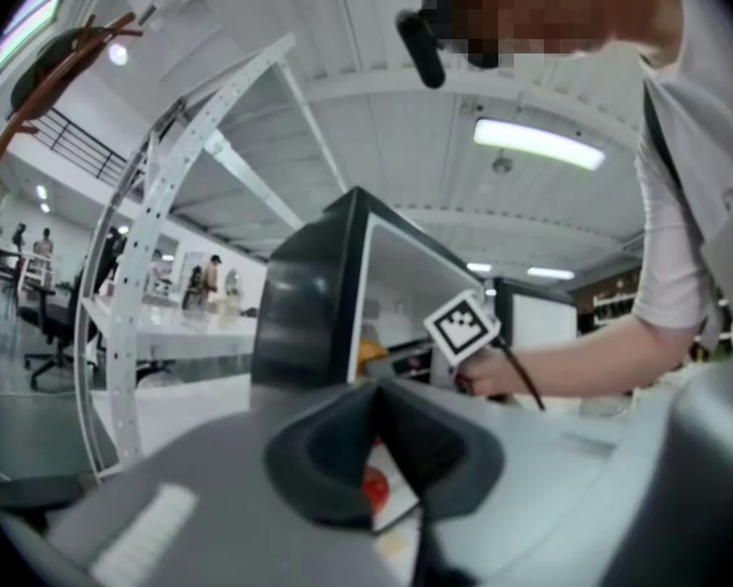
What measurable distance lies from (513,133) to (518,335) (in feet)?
5.019

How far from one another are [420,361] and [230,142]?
3.862 feet

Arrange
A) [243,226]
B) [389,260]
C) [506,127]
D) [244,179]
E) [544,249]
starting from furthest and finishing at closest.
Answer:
[544,249] > [506,127] > [243,226] > [244,179] > [389,260]

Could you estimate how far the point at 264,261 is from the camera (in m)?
1.196

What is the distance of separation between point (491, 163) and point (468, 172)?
27.1 centimetres

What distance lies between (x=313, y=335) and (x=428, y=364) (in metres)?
0.157

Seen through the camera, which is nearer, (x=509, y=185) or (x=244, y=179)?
(x=244, y=179)

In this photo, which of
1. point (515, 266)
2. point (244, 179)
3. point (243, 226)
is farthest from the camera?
point (515, 266)

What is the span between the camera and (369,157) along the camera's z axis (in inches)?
73.65

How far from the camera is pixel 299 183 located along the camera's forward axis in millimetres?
1004

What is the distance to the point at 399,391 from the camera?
9.7 centimetres

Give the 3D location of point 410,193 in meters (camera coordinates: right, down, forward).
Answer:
(0.578, -1.334, 2.396)

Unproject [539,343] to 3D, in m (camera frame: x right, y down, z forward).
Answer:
(0.450, 0.138, 0.406)

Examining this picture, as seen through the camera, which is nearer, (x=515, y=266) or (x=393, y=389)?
(x=393, y=389)

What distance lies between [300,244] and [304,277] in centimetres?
6.7

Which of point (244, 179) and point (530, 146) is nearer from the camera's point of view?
point (244, 179)

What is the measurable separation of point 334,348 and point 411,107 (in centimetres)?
195.3

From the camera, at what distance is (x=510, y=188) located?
1.877m

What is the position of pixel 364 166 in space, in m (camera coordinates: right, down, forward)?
(-0.034, -1.470, 2.017)

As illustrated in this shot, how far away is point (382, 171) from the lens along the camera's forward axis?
2065 millimetres

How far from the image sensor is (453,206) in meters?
2.505

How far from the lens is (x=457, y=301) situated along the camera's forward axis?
0.735ft

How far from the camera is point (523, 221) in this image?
7.739 feet
